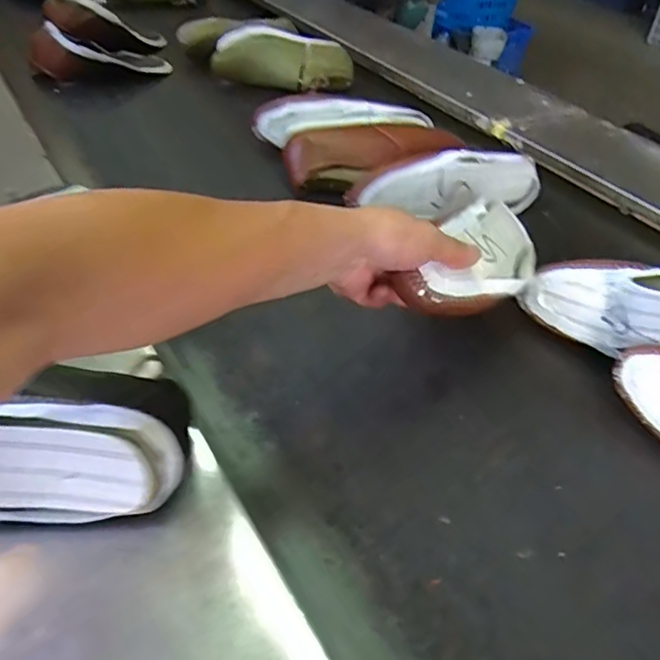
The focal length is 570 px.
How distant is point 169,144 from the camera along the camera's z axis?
1.153 meters

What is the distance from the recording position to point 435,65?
3.779 feet

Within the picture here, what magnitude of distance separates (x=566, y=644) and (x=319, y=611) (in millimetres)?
168

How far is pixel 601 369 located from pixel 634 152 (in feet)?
1.597

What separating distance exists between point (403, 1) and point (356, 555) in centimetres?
189.1

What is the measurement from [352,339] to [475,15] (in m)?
2.478

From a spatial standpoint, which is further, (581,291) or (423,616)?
(581,291)

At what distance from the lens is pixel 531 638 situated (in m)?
0.383

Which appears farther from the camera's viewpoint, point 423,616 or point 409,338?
point 409,338

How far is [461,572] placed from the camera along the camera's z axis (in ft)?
1.361

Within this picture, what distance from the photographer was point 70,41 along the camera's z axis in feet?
3.108

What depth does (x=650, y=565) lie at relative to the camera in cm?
42.7

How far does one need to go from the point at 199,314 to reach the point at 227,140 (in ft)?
3.072

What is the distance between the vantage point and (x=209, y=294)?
0.344 m

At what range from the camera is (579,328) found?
599mm

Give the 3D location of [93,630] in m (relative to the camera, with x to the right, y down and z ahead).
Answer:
(-0.140, 0.178, 0.337)

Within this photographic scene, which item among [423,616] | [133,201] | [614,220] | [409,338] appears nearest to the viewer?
[133,201]

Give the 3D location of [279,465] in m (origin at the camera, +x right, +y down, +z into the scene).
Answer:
(-0.041, 0.111, 0.465)

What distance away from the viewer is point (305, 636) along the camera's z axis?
337mm

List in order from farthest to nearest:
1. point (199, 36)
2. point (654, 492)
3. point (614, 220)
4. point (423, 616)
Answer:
point (199, 36) → point (614, 220) → point (654, 492) → point (423, 616)

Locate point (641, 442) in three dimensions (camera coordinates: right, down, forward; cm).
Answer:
(28.0, 10.1, 51.3)

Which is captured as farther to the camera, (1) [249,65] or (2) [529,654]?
(1) [249,65]

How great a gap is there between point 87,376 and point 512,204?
0.628 m
